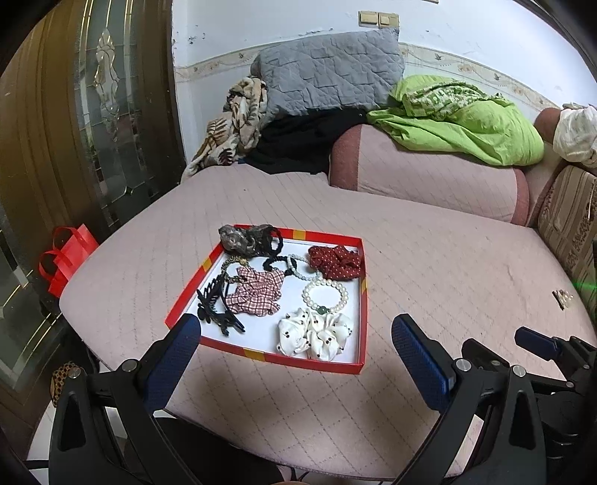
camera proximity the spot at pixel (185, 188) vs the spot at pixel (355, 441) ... the spot at pixel (355, 441)
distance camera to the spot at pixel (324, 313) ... 0.316 m
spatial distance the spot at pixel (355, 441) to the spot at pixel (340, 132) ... 0.827 m
